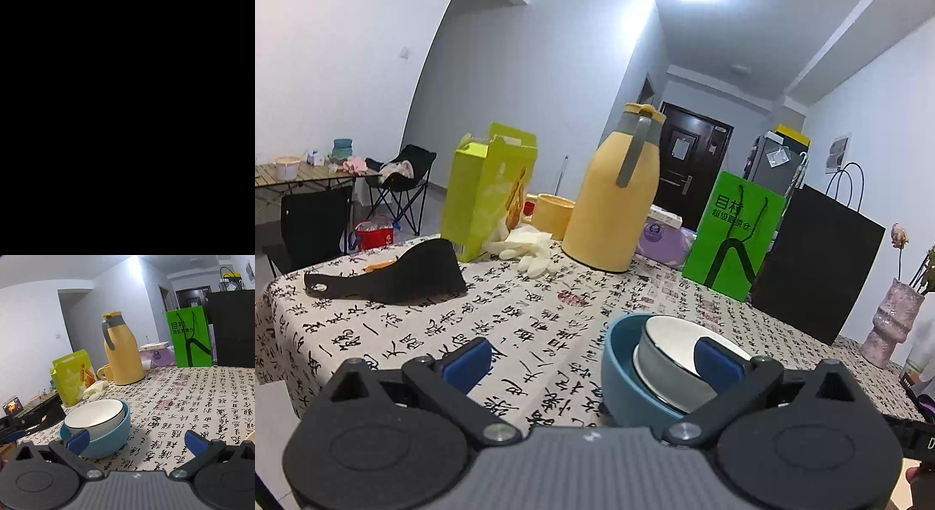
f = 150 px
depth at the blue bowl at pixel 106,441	219 mm
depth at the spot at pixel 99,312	3435 mm
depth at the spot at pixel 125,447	278 mm
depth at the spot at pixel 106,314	564 mm
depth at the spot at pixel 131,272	2567 mm
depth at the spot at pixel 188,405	355 mm
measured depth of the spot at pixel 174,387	483 mm
